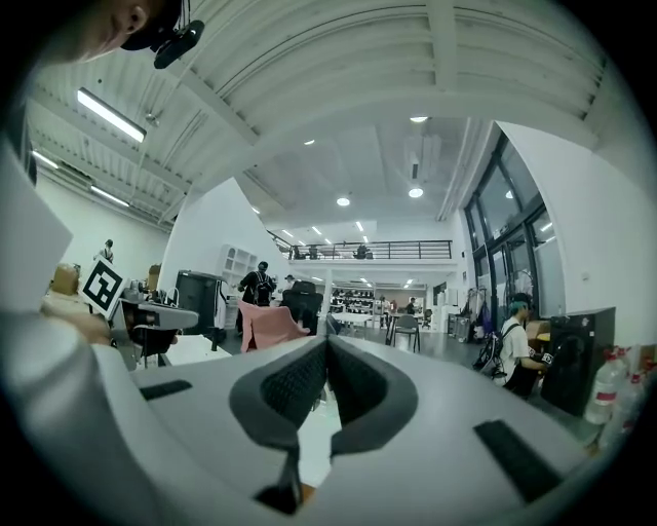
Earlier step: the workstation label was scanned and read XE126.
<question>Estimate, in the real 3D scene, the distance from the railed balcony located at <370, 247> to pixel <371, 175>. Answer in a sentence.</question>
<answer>A straight line from the railed balcony located at <370, 247> to pixel <371, 175> would be 2.95 m long.</answer>
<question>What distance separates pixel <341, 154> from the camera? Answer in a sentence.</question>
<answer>As far as I can tell, pixel <341, 154> is 4.67 m from the camera.</answer>
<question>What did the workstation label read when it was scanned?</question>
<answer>XE126</answer>
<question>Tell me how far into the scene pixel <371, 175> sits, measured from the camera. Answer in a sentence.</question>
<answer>The photo places pixel <371, 175> at a depth of 5.28 m.</answer>
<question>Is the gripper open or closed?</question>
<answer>Slightly open</answer>
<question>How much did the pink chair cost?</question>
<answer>The photo can't tell.</answer>
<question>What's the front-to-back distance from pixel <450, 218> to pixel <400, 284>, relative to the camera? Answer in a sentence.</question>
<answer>The depth of pixel <400, 284> exceeds that of pixel <450, 218> by 1.52 m.</answer>
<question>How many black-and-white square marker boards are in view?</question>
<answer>One</answer>
